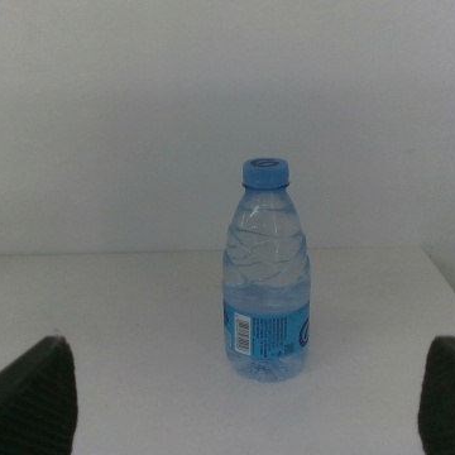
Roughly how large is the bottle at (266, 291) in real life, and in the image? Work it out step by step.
True span: about 16.2 cm
Endpoints: (266, 158), (266, 381)
Span in the image = 381 - 158 = 223 px
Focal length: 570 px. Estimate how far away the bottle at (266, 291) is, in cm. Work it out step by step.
Distance from the camera = focal length * true span / span in the image = 570 * 16.2 / 223 = 41.4 cm
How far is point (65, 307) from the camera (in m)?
0.537
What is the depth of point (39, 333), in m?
0.496
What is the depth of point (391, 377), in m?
0.423
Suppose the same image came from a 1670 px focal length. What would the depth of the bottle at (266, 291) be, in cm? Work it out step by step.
Distance from the camera = focal length * true span / span in the image = 1670 * 16.2 / 223 = 121.3 cm
